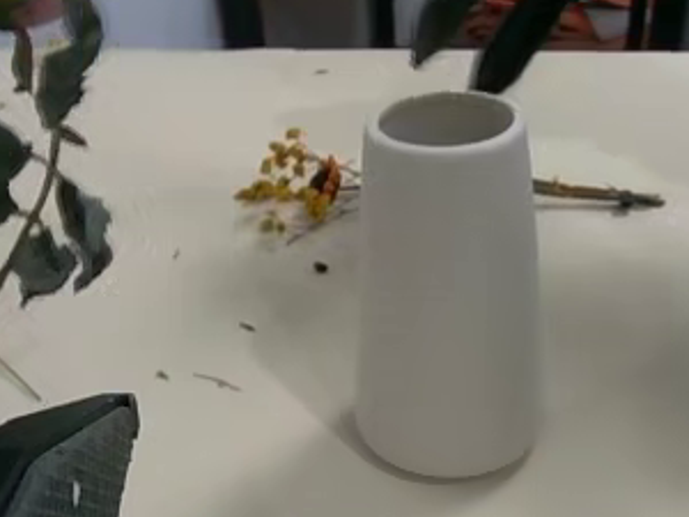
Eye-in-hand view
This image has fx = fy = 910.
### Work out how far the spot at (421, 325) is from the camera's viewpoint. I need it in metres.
Around 0.33 m.

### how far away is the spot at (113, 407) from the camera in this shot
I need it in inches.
Depth: 4 in.

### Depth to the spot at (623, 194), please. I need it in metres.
0.56 m or so.

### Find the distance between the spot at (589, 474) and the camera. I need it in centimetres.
It's about 36 cm away.

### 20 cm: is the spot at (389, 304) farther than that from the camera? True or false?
true

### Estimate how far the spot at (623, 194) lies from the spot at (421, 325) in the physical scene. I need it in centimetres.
That's roughly 28 cm.

